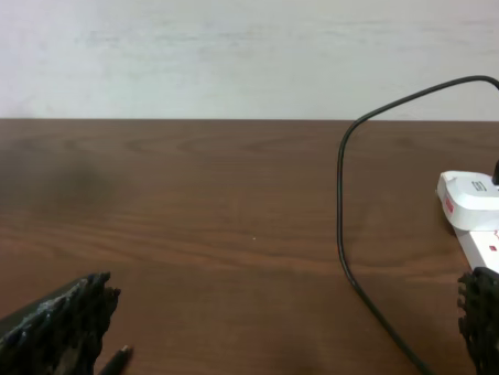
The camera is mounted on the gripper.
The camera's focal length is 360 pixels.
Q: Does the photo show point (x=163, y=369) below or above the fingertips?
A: below
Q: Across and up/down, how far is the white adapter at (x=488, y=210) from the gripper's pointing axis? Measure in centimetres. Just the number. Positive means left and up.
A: -18.0, -8.4
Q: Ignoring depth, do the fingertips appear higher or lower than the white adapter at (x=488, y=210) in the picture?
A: lower
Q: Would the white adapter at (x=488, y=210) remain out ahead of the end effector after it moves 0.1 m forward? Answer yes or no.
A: yes
